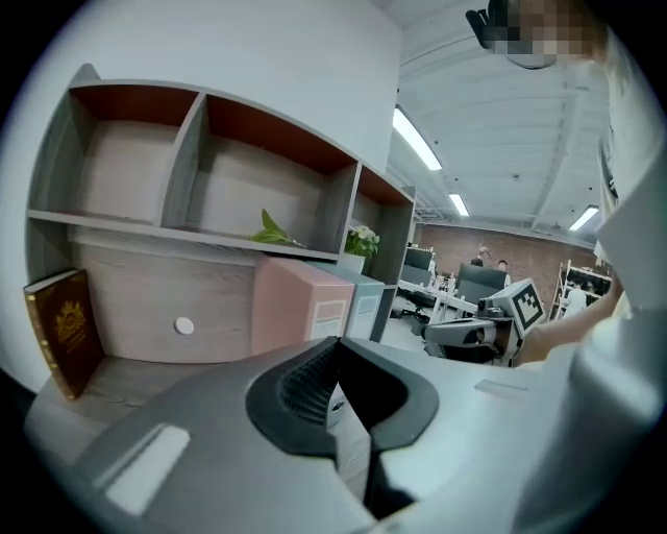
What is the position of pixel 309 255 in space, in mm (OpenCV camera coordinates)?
(-48, -14, 279)

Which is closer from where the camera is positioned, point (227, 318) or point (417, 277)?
point (227, 318)

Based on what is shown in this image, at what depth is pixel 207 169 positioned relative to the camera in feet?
0.793

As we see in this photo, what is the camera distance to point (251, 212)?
31.8cm

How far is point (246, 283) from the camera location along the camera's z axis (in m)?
0.345

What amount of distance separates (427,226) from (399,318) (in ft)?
11.043

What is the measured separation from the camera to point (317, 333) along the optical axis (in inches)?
6.61

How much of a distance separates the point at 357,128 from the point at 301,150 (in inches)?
11.43

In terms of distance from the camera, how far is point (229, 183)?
10.86 inches

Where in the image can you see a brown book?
[63,328]

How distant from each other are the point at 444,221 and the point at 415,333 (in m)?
3.588

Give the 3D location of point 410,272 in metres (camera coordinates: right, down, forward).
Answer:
(1.185, 0.161, 2.373)

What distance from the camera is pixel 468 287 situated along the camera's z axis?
171.4 centimetres

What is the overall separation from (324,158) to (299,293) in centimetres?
29.8

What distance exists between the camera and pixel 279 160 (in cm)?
32.4

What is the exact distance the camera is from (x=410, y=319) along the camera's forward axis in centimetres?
277.3

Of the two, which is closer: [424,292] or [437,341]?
[437,341]

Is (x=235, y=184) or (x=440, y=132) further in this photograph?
(x=440, y=132)
